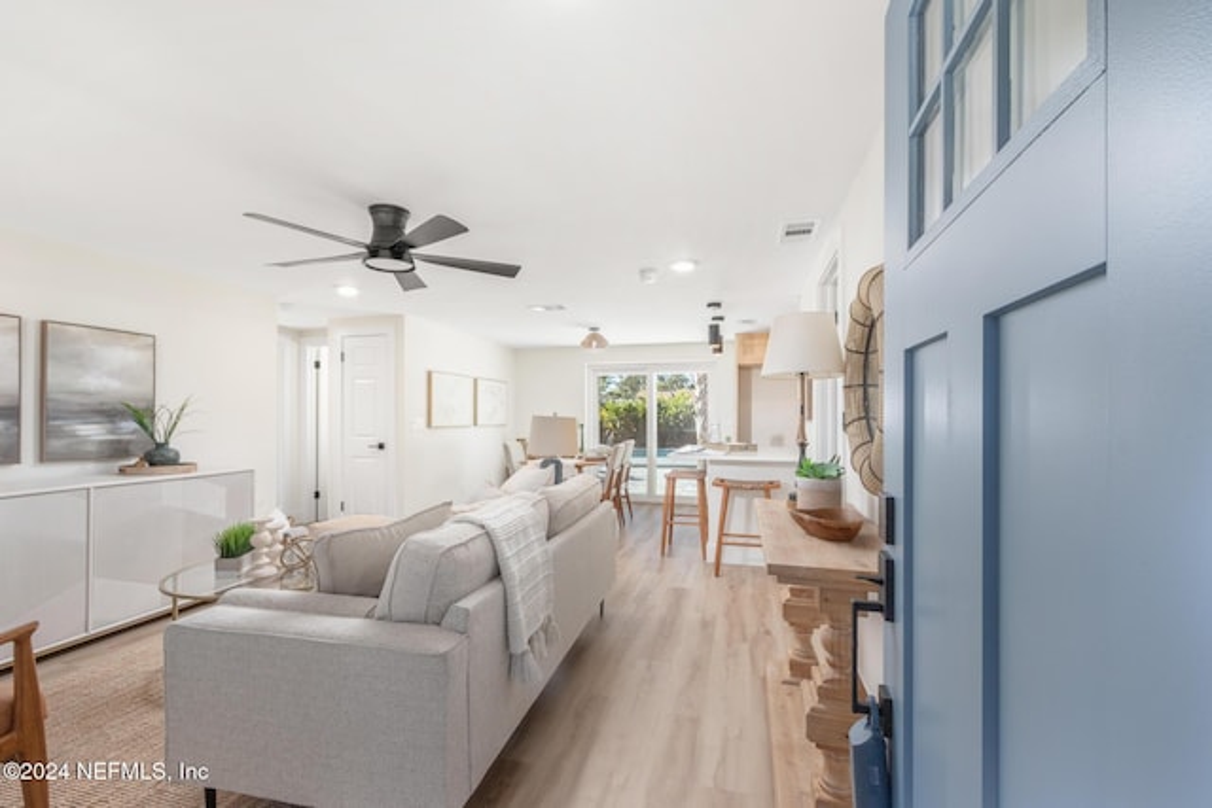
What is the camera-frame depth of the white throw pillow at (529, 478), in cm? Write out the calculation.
Edge pixels: (499, 487), (553, 483)
Physical size parallel to the image plane ~ 33.6 cm
Apparent size = sqrt((553 - 499)**2 + (487 - 483)**2) = 54 px
Focal length ~ 530 px
Distance = focal length * physical size / apparent size = 530 * 33.6 / 54 = 329.8 cm
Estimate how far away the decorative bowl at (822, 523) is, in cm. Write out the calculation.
Edge pixels: (794, 521), (864, 522)
Physical size parallel to the image plane ~ 21.6 cm
Apparent size = sqrt((864 - 794)**2 + (522 - 521)**2) = 70 px
Distance = focal length * physical size / apparent size = 530 * 21.6 / 70 = 163.5 cm
